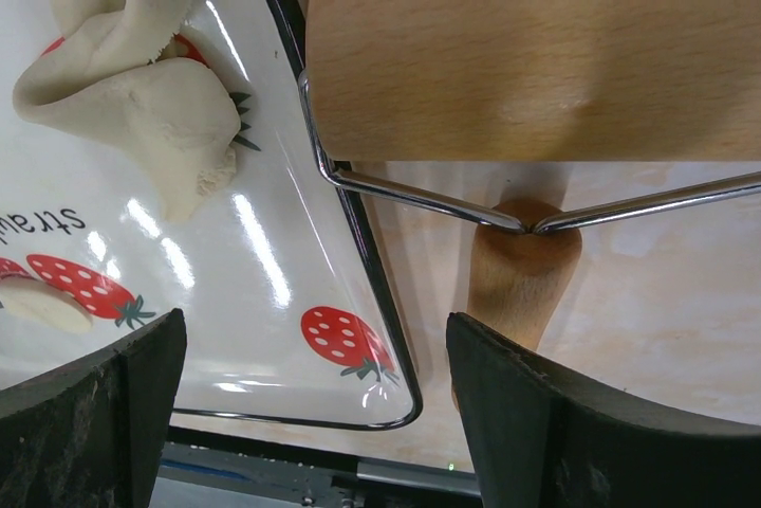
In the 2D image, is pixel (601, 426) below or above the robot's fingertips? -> below
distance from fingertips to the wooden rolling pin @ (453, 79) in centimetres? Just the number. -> 9.2
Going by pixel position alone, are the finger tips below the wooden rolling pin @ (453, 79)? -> yes
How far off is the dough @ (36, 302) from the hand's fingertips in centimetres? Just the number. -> 17.7
